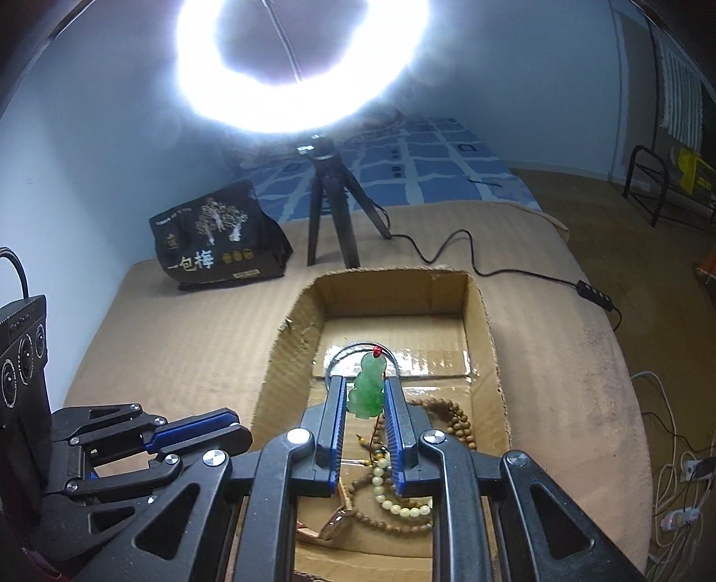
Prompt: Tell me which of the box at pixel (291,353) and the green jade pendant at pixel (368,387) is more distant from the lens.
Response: box

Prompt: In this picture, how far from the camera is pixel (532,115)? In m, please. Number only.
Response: 1.020

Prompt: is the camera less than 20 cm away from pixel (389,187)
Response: Nope.

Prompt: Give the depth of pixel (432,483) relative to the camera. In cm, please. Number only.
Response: 6.6

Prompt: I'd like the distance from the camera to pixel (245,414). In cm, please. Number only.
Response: 26.1

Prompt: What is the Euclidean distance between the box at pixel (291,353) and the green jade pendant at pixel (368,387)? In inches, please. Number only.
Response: 5.4

